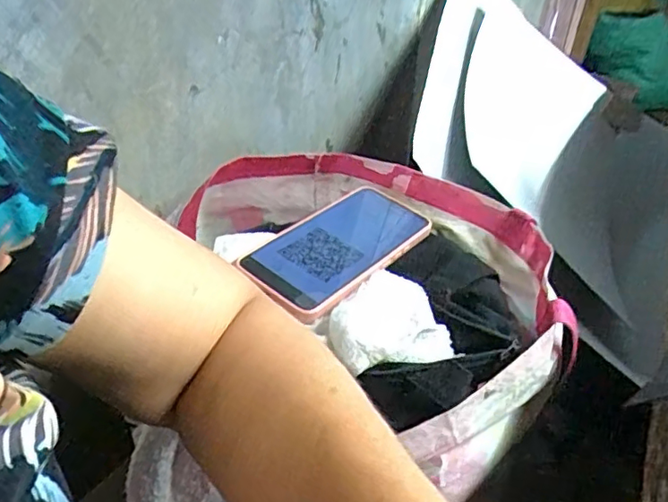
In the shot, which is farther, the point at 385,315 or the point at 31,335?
the point at 385,315

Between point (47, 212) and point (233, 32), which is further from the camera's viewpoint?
point (233, 32)

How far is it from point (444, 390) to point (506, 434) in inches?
3.84

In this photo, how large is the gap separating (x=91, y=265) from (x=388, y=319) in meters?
0.227

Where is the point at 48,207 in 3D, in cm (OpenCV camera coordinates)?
(-10.0, -1.5, 20.2)

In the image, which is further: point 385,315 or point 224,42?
point 224,42

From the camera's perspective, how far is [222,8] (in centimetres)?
62.0

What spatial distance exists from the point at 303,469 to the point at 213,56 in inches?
20.34

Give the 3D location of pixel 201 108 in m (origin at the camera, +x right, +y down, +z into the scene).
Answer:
(-0.143, -0.153, 0.624)

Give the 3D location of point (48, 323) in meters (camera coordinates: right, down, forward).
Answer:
(-0.106, 0.027, 0.214)

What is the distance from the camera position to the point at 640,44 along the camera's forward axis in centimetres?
248.0

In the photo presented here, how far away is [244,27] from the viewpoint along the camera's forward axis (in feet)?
2.150

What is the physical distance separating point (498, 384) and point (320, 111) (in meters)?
0.594

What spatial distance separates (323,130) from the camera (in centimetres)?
89.5

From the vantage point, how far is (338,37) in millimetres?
880

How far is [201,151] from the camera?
632 mm

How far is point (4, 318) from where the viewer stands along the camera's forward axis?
0.674ft

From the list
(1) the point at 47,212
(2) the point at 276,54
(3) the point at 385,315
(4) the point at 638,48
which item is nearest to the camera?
(1) the point at 47,212

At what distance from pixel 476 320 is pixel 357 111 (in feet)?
2.011

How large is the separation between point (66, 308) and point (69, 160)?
55mm

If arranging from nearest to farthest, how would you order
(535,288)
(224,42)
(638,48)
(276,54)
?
(535,288), (224,42), (276,54), (638,48)

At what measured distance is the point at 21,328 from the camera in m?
0.211

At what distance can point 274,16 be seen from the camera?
700mm
